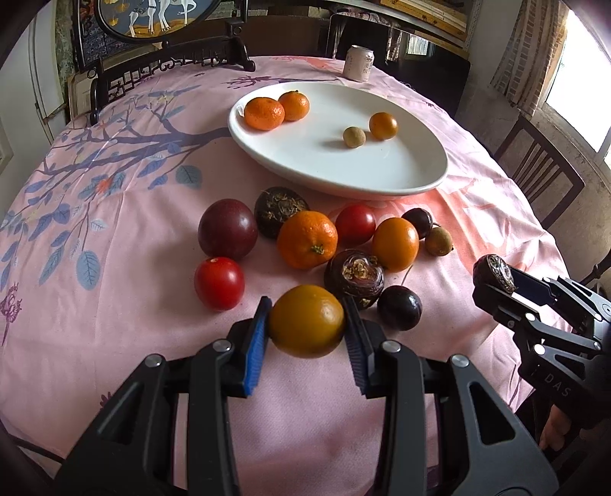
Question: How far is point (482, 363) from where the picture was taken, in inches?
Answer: Estimated at 4.7 inches.

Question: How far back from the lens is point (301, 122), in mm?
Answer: Point (301, 122) sits about 268 millimetres away.

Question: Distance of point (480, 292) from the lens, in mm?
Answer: Maybe 126 millimetres.

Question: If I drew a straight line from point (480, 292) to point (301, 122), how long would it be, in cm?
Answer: It's about 26.5 centimetres.

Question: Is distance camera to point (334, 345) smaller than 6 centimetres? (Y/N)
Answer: N

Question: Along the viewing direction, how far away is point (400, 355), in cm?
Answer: 7.1 centimetres, roughly.

